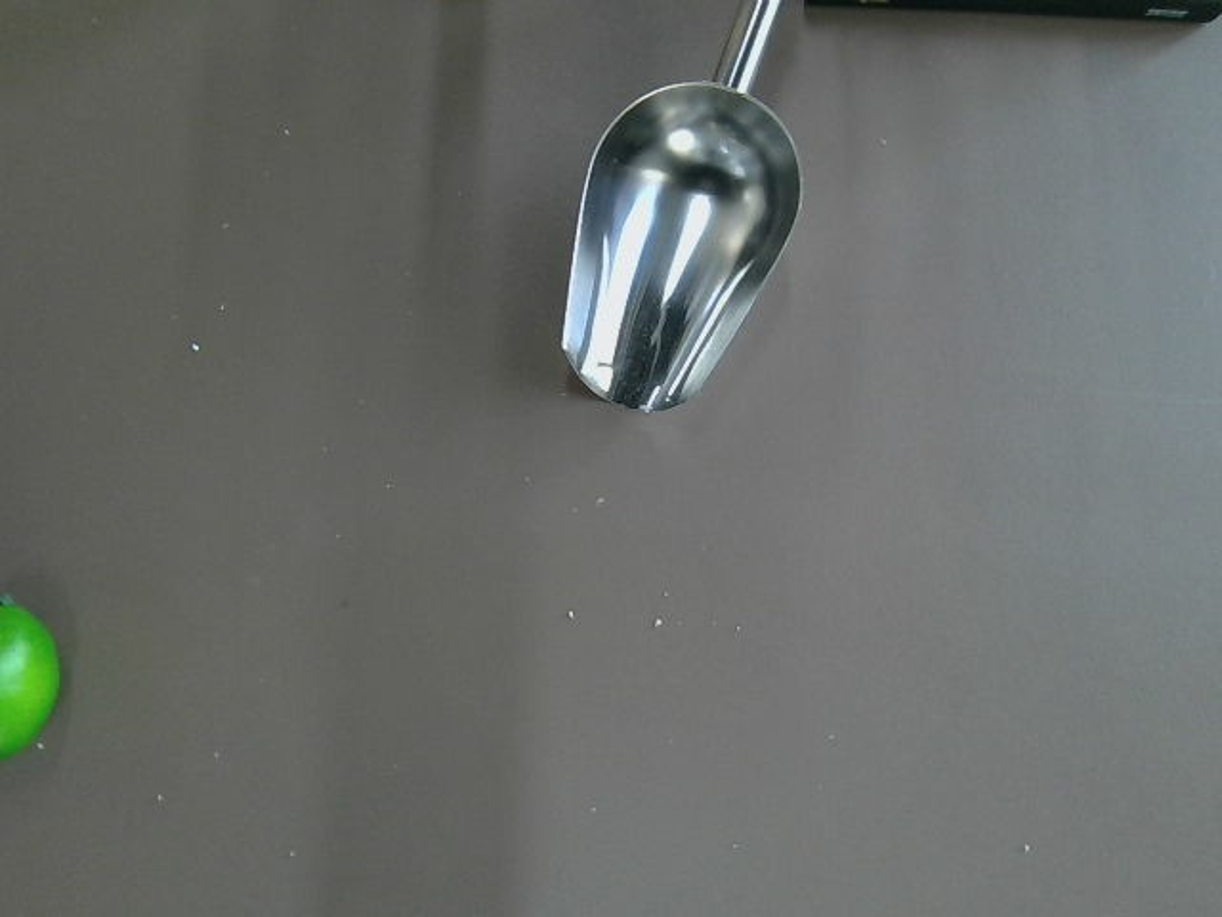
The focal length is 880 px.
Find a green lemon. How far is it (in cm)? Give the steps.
Position in the image: (27, 644)
Edge pixels: (29, 614), (29, 744)
Size in the image = 744 - 614 = 130 px
True size ≈ 5.6 cm
Depth = focal length × true size / size in the image = 880 × 5.6 / 130 = 37.9 cm
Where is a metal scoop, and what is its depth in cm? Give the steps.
Position in the image: (694, 182)
Edge pixels: (593, 162), (788, 235)
Size in the image = √((788 - 593)² + (235 - 162)²) = 208 px
True size ≈ 9.5 cm
Depth = focal length × true size / size in the image = 880 × 9.5 / 208 = 40.2 cm
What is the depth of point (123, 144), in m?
0.450
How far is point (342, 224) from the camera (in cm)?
44.1
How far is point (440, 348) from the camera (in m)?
0.431
